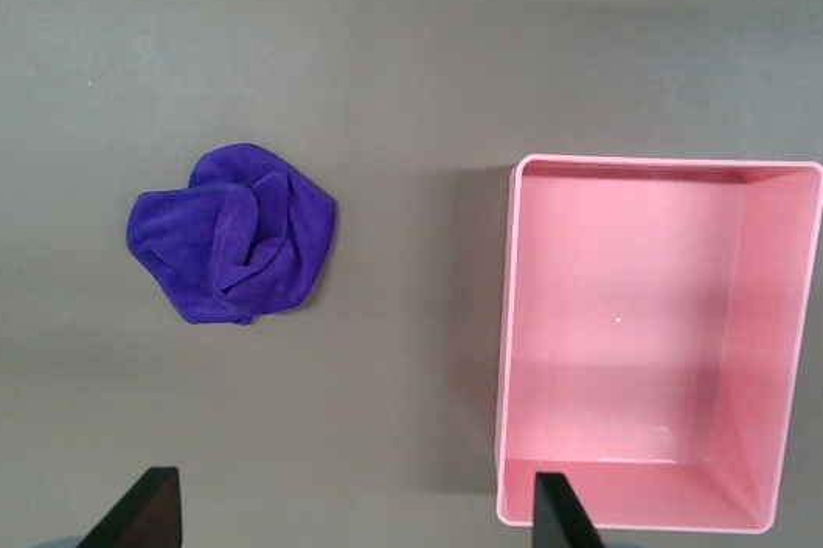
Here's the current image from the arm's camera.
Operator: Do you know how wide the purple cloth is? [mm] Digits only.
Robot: 179
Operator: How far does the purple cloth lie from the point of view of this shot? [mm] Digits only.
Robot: 543
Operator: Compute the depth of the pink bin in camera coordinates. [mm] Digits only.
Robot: 572
